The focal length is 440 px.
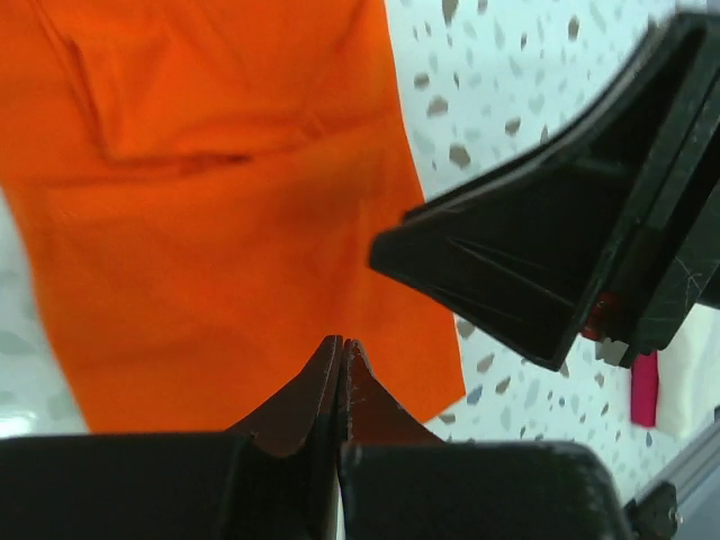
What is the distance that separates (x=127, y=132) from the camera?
0.190 meters

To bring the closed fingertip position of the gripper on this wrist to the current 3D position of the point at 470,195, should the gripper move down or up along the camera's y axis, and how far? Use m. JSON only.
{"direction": "up", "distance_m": 0.051}

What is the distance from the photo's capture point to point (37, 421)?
19.8 centimetres

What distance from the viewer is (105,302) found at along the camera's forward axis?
200 millimetres

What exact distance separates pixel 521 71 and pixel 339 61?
6.72 inches

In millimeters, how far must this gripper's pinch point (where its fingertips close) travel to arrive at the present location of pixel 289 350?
103

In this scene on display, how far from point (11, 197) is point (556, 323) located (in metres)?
0.220

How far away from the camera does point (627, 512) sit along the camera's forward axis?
1.594 ft

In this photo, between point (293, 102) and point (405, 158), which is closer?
point (293, 102)

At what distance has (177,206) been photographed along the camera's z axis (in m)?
0.210

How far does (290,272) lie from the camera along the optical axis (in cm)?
24.0

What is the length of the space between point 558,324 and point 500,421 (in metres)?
0.250

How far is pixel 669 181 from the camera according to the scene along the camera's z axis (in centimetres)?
10.6

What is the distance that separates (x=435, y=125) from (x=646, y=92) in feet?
0.662

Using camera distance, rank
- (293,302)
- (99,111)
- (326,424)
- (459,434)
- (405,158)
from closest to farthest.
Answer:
(326,424), (99,111), (293,302), (405,158), (459,434)

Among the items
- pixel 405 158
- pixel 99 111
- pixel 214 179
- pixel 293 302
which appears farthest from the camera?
pixel 405 158

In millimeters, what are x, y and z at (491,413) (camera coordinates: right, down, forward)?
(101, 114, 356)

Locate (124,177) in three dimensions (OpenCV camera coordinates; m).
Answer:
(-0.111, -0.044, 0.199)

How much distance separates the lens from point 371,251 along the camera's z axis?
173mm

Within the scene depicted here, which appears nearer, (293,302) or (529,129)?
(293,302)

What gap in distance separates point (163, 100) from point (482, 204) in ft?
0.506

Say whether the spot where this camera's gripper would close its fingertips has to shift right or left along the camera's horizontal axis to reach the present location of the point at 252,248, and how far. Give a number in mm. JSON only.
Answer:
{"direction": "left", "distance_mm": 52}

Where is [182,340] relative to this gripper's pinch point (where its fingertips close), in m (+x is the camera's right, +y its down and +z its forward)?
(-0.083, 0.009, 0.068)

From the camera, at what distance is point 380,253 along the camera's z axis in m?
0.171

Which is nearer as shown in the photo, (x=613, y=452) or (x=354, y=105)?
(x=354, y=105)

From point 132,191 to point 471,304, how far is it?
160 millimetres

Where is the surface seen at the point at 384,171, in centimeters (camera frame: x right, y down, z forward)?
(1.0, -6.3, 26.9)
